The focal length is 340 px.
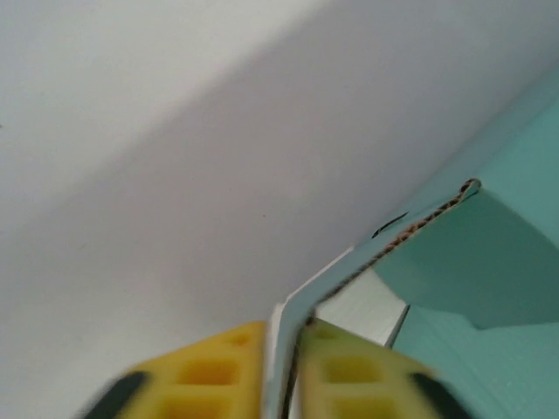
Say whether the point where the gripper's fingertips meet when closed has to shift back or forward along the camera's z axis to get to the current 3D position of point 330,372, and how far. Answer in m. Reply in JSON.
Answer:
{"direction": "back", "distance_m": 0.027}

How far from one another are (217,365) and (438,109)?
7.02 inches

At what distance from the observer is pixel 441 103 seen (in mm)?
188

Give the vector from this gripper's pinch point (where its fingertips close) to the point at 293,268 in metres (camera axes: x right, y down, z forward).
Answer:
(0.006, -0.006, 0.075)

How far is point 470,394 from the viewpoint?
170 mm

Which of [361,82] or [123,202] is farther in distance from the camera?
[361,82]

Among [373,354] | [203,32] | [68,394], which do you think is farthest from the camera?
[203,32]

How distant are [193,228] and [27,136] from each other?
85 millimetres

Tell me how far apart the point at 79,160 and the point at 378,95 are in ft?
0.502

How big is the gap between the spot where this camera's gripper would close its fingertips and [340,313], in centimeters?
8.3

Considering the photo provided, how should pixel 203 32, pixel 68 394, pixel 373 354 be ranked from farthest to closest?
pixel 203 32, pixel 68 394, pixel 373 354

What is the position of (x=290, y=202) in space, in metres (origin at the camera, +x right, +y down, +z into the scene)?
(0.007, -0.003, 0.170)

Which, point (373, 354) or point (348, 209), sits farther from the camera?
point (348, 209)

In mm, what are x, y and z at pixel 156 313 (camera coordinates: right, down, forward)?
(-55, 48, 156)

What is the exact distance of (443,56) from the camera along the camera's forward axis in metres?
0.191

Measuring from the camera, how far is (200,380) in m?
0.071

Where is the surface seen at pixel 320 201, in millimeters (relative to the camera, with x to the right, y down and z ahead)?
(22, -4, 173)

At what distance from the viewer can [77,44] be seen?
16.1 centimetres

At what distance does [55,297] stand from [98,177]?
2.21 inches

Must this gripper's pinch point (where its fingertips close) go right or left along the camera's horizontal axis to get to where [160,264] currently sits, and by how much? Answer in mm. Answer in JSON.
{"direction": "left", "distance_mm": 56}

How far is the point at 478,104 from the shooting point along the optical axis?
192 millimetres

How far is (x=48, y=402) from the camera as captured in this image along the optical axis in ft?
0.480

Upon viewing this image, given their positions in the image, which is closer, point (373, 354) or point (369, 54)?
point (373, 354)

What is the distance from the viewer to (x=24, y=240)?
0.493 feet

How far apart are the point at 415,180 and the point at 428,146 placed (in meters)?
0.021

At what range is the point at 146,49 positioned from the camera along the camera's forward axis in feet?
0.544

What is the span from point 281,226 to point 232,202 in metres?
0.026
